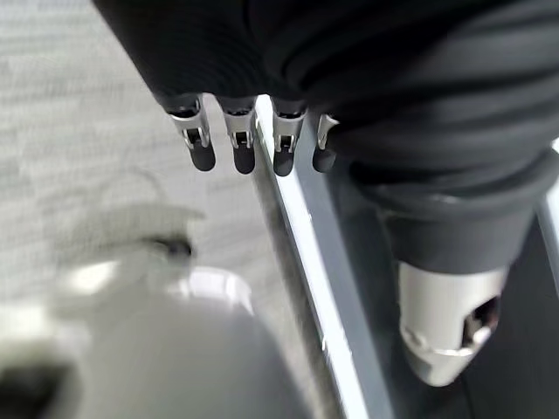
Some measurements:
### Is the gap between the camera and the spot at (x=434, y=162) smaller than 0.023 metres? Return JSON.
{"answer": false}

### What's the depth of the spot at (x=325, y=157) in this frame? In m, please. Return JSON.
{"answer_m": 0.139}

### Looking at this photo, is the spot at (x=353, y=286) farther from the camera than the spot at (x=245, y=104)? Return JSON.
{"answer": true}

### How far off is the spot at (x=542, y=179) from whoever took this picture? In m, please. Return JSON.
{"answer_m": 0.048}

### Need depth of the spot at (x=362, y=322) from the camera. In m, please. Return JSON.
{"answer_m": 0.531}

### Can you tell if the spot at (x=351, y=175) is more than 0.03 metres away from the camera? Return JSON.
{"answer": true}

